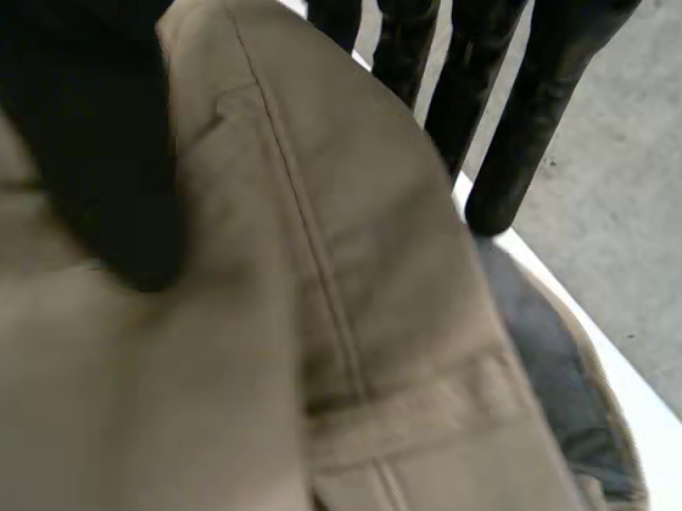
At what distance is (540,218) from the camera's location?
1.757 feet

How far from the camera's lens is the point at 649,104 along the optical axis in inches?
18.37

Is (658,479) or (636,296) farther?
(636,296)

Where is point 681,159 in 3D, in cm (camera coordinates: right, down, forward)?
(32.2, -9.1, 45.7)

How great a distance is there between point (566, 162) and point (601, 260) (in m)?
0.110

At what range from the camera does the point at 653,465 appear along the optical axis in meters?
0.390

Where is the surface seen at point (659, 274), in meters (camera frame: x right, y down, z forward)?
(0.313, 0.019, 0.476)

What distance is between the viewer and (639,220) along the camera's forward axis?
0.481 m

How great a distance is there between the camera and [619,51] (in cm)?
47.6

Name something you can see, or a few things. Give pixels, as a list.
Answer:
- tan cloth (347, 326)

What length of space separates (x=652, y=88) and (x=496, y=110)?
149mm

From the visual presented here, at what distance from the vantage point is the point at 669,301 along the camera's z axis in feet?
1.555

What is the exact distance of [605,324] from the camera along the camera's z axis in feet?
1.664

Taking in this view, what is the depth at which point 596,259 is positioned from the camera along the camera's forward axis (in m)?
0.507

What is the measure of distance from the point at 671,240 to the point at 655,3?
227 mm

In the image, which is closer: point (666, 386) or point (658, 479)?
point (658, 479)

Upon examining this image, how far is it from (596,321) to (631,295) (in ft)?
0.145
